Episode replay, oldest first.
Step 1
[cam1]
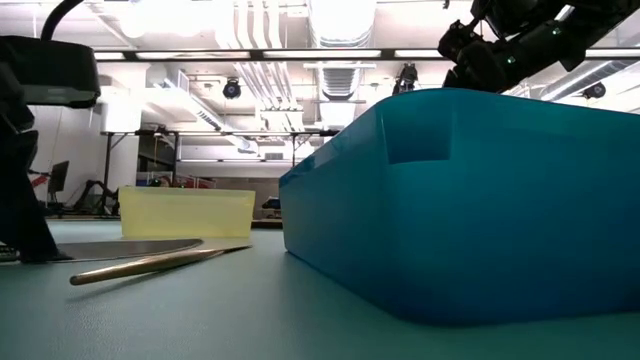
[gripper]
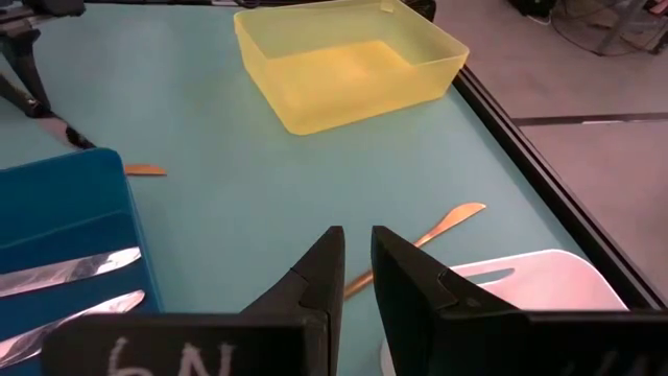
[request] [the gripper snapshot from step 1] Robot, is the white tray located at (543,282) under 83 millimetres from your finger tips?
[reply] No
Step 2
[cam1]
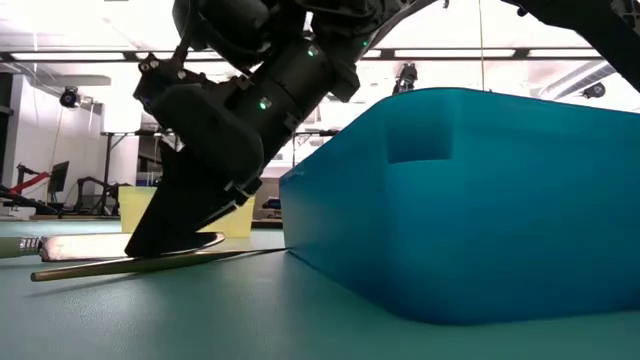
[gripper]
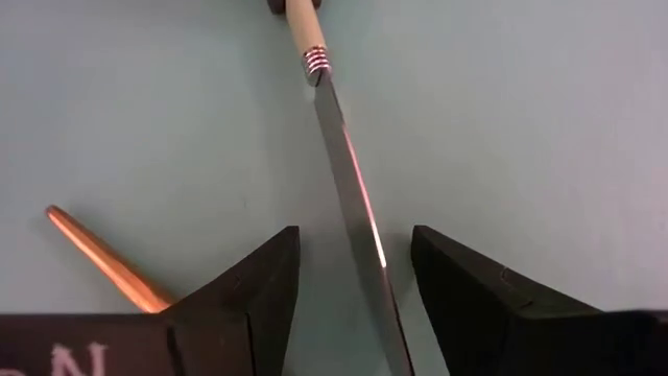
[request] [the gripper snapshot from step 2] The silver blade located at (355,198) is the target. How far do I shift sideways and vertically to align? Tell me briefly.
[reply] The move is 3 millimetres to the left and 14 millimetres up.
